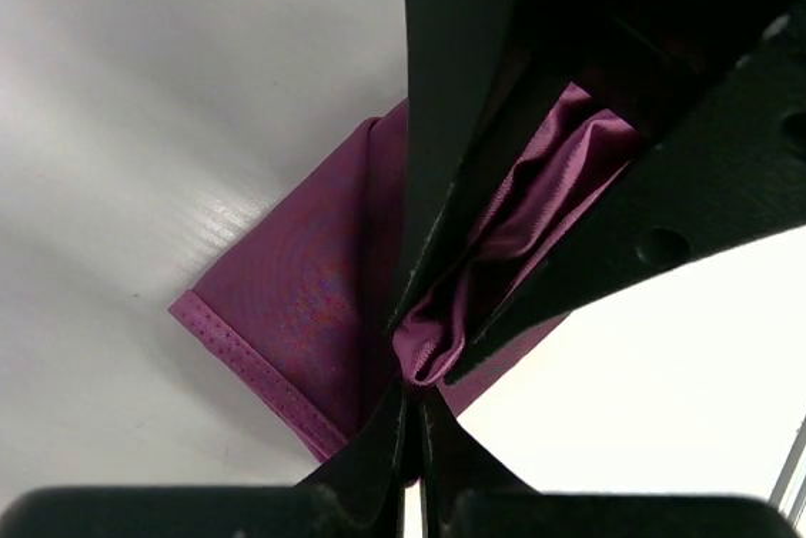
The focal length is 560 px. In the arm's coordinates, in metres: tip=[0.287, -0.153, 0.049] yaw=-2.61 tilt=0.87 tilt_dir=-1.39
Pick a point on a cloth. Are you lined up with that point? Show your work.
Cloth: pixel (290, 304)
Where the gripper would land, going straight down: (366, 375)
Gap right in the image ≈ -0.028 m
Gap up in the image ≈ 0.025 m
Image right, in the arm's axes = (cos(yaw), sin(yaw)) = (cos(-2.61), sin(-2.61)) = (-0.862, -0.507)
Image up, in the arm's axes = (-sin(yaw), cos(yaw)) = (0.507, -0.862)
Move = gap right × image right + gap up × image up = -0.028 × (-0.862, -0.507) + 0.025 × (0.507, -0.862) = (0.037, -0.007) m
Goal = tip + move = (0.287, -0.153) + (0.037, -0.007) = (0.324, -0.160) m
Length of the move = √(0.037² + (-0.007)²) = 0.038 m
Lined up (within 0.02 m)? 0.038 ≥ 0.02, so no
